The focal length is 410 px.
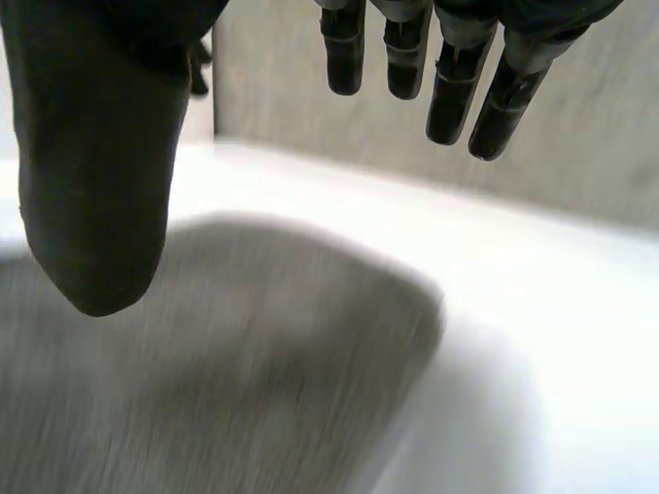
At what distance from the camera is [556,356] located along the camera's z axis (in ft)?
0.935

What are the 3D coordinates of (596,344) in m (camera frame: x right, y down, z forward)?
(0.205, 0.076, 0.304)

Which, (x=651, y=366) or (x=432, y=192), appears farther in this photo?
(x=432, y=192)

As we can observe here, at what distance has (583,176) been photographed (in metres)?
0.533

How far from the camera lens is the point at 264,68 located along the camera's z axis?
2.599ft

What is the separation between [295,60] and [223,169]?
265 mm

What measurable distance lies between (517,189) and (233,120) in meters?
0.594

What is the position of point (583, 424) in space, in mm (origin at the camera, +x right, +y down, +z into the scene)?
(151, 107, 236)

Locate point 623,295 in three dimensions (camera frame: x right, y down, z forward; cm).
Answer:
(27.7, 4.9, 37.4)

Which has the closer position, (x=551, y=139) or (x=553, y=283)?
(x=553, y=283)

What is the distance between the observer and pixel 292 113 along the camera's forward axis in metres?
0.782

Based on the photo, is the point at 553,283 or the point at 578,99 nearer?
the point at 553,283

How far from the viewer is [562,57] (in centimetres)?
51.0

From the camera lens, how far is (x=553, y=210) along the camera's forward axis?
1.852ft

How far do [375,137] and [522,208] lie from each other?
0.263m

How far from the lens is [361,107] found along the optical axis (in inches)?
27.33

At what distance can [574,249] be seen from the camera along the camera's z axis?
0.462 m

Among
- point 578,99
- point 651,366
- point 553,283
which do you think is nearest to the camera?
point 651,366

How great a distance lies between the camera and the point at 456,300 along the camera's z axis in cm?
33.4

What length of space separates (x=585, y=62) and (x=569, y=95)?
0.131 feet

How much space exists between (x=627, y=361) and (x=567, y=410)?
85mm

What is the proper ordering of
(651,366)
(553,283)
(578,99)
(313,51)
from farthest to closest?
1. (313,51)
2. (578,99)
3. (553,283)
4. (651,366)

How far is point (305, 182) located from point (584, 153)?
1.242ft
